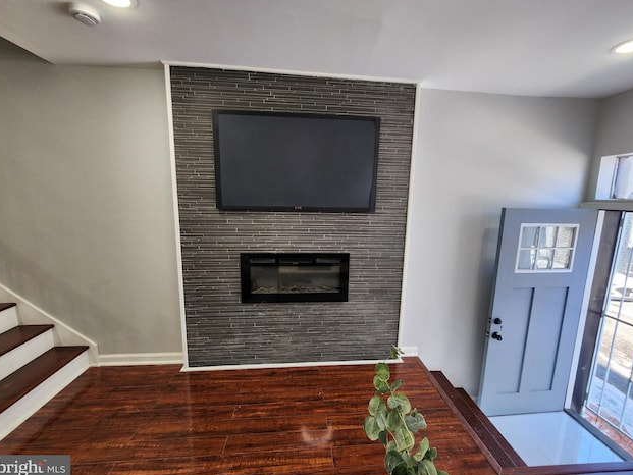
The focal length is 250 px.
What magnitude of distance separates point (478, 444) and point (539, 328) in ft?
4.37

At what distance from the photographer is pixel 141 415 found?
1.70 meters

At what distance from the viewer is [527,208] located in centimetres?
214

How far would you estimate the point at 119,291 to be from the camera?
2.13m

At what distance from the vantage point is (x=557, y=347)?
2.28 m

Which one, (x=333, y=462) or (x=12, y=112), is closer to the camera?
(x=333, y=462)

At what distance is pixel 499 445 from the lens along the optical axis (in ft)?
6.22

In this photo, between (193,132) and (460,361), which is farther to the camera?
(460,361)

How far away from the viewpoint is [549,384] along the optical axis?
232 centimetres

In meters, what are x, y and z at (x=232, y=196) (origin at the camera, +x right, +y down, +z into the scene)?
(-0.66, -0.33, 1.96)

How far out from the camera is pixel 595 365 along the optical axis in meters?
2.30

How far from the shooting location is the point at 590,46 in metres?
1.43

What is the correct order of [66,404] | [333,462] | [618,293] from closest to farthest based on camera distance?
[333,462] → [66,404] → [618,293]

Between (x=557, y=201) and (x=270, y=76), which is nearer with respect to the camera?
(x=270, y=76)

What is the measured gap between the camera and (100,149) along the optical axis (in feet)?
6.43

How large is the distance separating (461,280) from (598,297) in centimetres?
126

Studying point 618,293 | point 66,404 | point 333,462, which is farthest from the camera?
point 618,293

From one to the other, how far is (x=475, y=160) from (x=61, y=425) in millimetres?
3664

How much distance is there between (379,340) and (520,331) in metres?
1.27

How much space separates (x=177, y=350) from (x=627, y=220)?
414 cm

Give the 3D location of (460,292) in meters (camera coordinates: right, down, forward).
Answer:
(1.36, 0.52, 2.33)

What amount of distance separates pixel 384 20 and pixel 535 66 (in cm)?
120

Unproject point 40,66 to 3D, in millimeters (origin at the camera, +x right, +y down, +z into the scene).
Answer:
(-2062, -1275, 1841)
